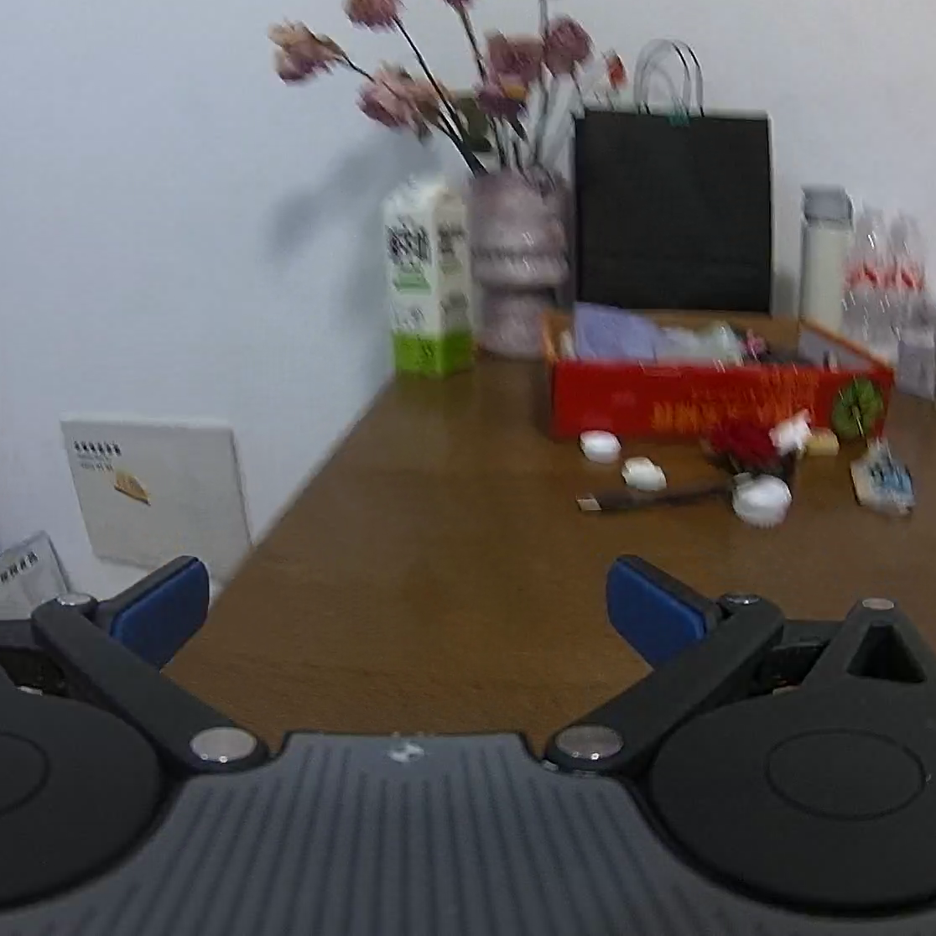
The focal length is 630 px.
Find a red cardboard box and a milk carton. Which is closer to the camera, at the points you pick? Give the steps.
Red cardboard box: pixel (842, 385), depth ≈ 45.0 cm
Milk carton: pixel (423, 215), depth ≈ 67.6 cm
Compare the depths: 45.0 < 67.6
Closer: red cardboard box
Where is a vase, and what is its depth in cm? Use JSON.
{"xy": [516, 215], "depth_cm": 73.5}
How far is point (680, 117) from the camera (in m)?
0.670
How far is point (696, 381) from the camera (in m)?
0.477
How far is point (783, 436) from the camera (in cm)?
44.9
